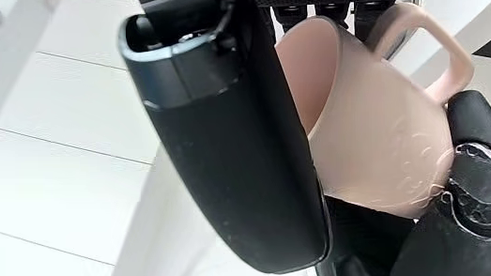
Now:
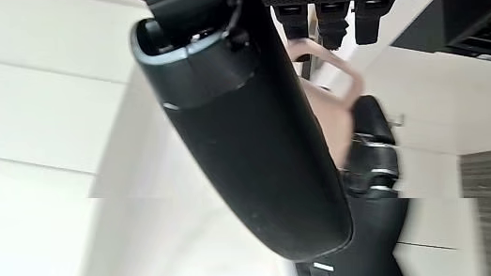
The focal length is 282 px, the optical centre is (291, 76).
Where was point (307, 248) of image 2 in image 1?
on the gripper
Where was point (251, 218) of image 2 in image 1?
on the gripper
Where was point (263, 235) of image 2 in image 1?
on the gripper
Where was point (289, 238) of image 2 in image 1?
on the gripper
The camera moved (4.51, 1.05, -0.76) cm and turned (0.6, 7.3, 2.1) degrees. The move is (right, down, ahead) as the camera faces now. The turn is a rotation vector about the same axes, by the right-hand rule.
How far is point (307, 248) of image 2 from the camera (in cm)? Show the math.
Match in image 1: it moves with the camera, so can't triangulate
Depth by eye: about 8.6 cm
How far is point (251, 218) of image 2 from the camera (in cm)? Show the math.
Match in image 1: it moves with the camera, so can't triangulate
Depth by eye: about 7.7 cm
